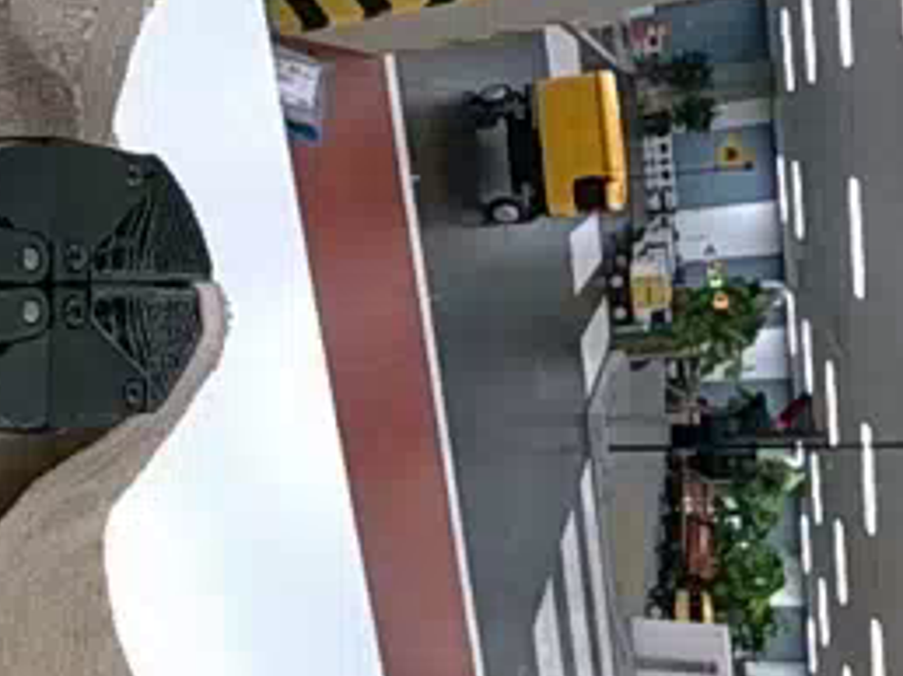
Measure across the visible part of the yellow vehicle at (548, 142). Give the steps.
True size ≈ 69.4 cm
Edge pixels: (541, 82), (557, 214)
Size in the image = sqrt((557 - 541)^2 + (214 - 82)^2) = 133 px
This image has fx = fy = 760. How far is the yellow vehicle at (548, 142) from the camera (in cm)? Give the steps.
Depth = focal length * true size / size in the image = 760 * 69.4 / 133 = 396.6 cm
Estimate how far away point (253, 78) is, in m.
0.556
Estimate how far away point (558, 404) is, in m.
5.635
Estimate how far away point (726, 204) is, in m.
10.668
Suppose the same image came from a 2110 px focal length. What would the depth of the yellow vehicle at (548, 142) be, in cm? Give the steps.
Depth = focal length * true size / size in the image = 2110 * 69.4 / 133 = 1101.0 cm
